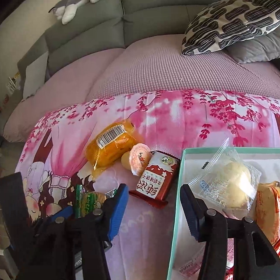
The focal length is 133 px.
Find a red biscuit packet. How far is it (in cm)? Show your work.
Position in the image: (156, 179)
Edges: (146, 201), (170, 155)
Apparent size = sqrt((170 - 146)**2 + (201 - 155)**2) = 52 px
Actual size ~ 7.1 cm
Distance from the camera = focal length * actual size / apparent size = 133 * 7.1 / 52 = 18.2 cm
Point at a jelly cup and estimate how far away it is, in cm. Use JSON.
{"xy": [140, 160], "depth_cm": 18.7}
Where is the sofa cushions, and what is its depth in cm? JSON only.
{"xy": [150, 71], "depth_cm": 32.1}
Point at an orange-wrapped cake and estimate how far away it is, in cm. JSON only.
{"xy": [109, 148], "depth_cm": 19.2}
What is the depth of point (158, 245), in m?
0.147
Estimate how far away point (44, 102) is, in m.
0.479
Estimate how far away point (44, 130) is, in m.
0.319
